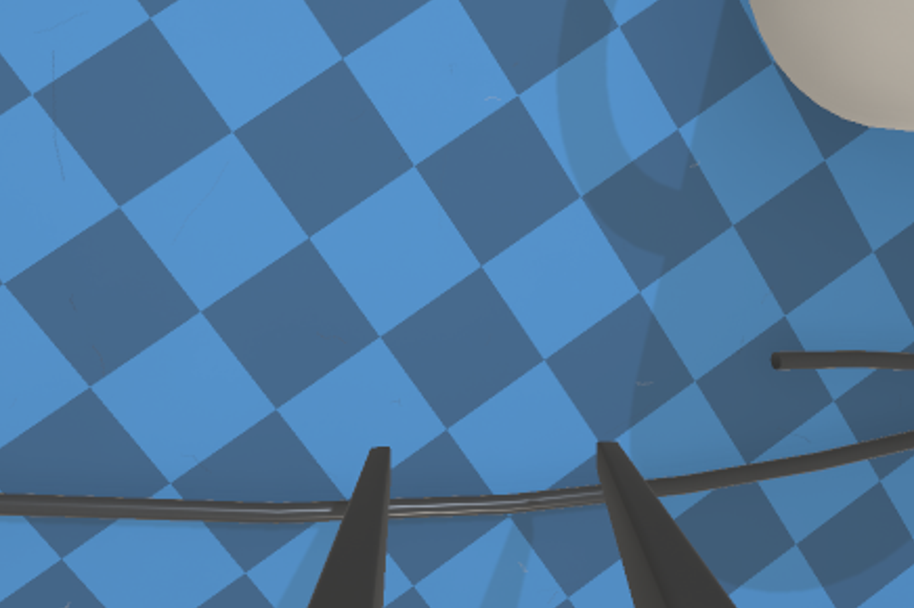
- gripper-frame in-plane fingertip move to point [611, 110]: 0.03 metres right and 0.06 metres up.
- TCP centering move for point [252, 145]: 0.05 metres left and 0.05 metres up.
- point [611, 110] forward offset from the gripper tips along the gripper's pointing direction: 0.04 metres.
